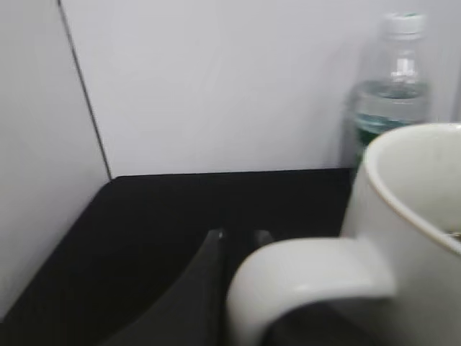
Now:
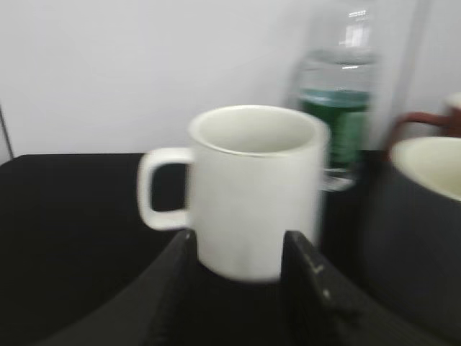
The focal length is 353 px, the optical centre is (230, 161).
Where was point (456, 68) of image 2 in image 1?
out of view
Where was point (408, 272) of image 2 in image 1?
out of view
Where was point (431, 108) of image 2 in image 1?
out of view
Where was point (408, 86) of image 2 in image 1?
out of view
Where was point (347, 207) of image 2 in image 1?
out of view
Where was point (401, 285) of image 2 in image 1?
out of view
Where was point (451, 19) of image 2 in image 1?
out of view
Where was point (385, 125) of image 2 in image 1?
out of view
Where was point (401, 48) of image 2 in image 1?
out of view
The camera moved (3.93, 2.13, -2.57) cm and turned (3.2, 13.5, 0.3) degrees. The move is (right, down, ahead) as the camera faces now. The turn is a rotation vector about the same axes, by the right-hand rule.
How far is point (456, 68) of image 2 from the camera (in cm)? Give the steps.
In image 1: out of view, so can't triangulate
Estimated depth: about 43.1 cm
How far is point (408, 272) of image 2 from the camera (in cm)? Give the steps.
In image 1: out of view, so can't triangulate
Estimated depth: about 23.2 cm
